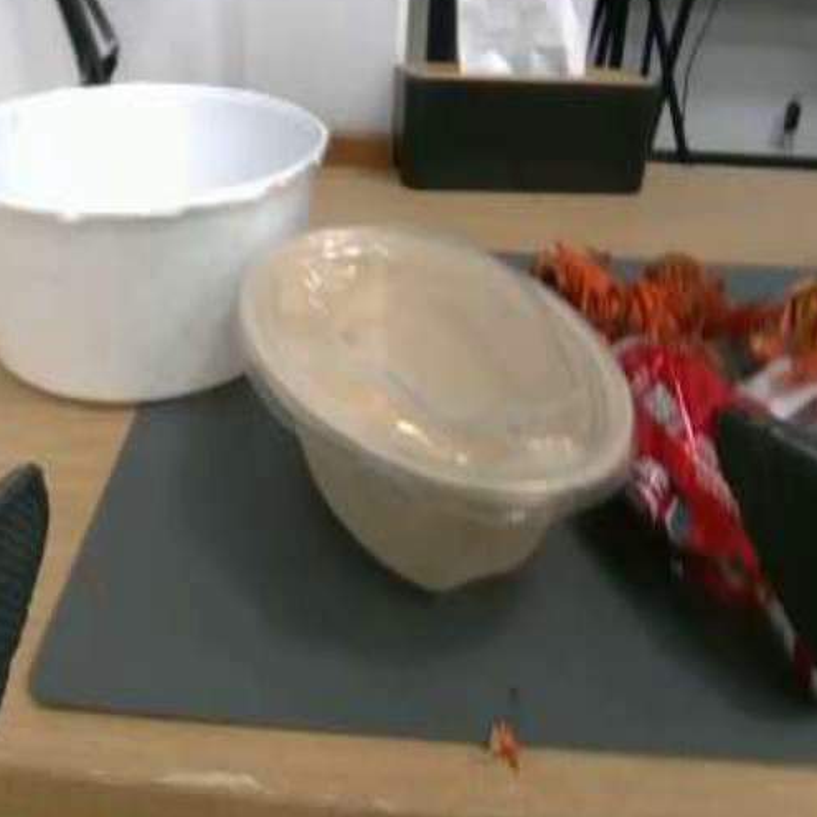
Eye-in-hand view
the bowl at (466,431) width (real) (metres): 0.129
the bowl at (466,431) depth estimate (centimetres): 28.2
